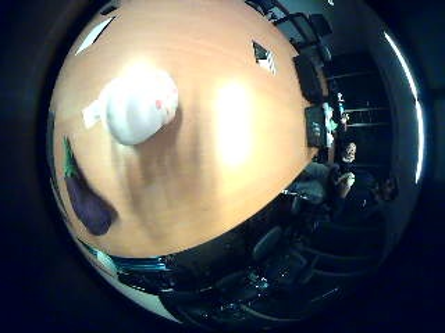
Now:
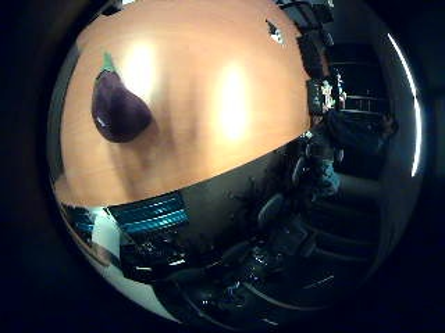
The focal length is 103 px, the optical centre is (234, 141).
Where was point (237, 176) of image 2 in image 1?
hidden
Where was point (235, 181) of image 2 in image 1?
hidden
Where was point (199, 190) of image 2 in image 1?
hidden
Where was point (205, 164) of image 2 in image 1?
[171, 243]
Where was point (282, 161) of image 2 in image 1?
hidden
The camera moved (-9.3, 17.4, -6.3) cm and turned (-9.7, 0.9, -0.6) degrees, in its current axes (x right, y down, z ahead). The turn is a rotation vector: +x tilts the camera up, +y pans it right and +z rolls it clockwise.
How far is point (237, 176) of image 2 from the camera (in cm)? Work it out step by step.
Same point in image 1: hidden, so can't triangulate
Estimated depth ≈ 136.4 cm
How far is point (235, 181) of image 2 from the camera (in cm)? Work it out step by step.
Same point in image 1: hidden, so can't triangulate
Estimated depth ≈ 136.0 cm
